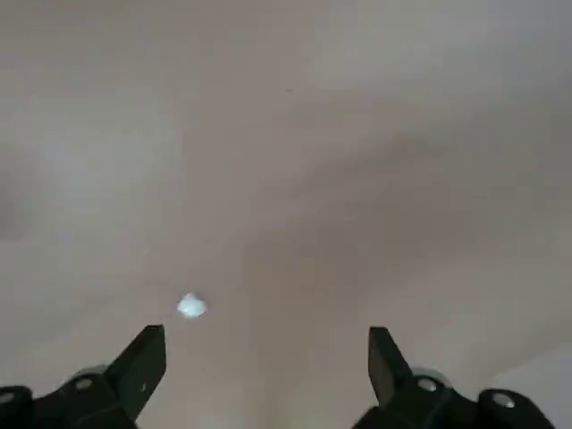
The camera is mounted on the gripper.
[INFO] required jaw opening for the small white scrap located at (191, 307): 3.6 cm
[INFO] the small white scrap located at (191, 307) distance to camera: 49.9 cm
